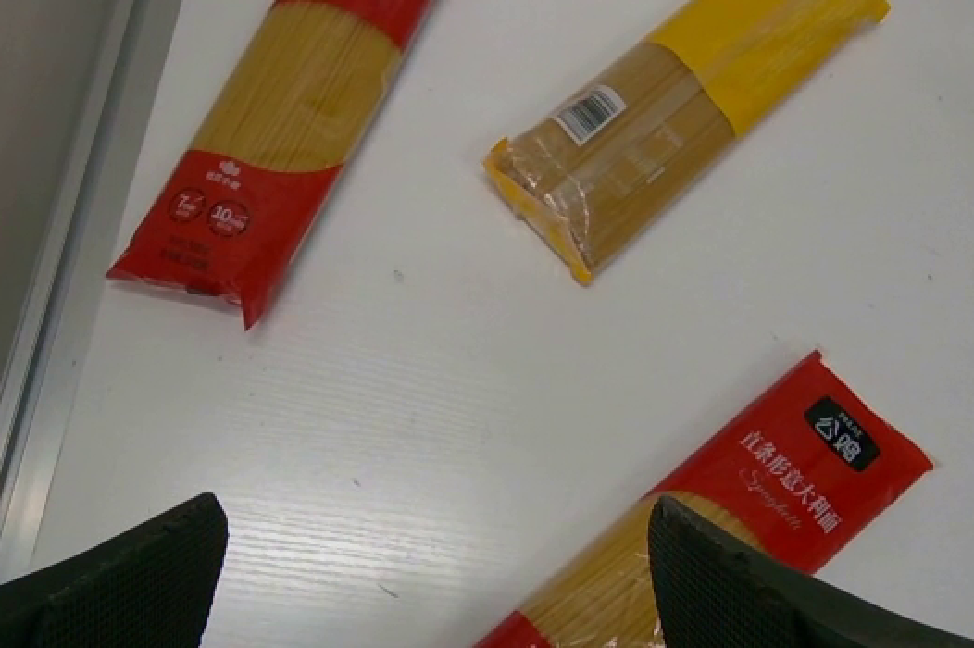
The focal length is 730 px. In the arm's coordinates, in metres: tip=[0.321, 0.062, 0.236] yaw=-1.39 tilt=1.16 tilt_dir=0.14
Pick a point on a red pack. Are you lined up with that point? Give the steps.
Red pack: pixel (228, 223)
Spot straight below the gripper: (412, 578)
Gap right in the picture ~ -0.097 m
Gap up in the picture ~ 0.170 m
Picture right, in the arm's axes = (cos(yaw), sin(yaw)) = (cos(-1.39), sin(-1.39)) = (0.180, -0.984)
Picture up, in the arm's axes = (-sin(yaw), cos(yaw)) = (0.984, 0.180)
Move = gap right * picture right + gap up * picture up = -0.097 * (0.180, -0.984) + 0.170 * (0.984, 0.180) = (0.150, 0.126) m
Goal = tip + move = (0.321, 0.062) + (0.150, 0.126) = (0.471, 0.188) m
Length of the move = sqrt(0.150**2 + 0.126**2) = 0.196 m
Lined up (within 0.02 m)? 0.196 >= 0.02, so no
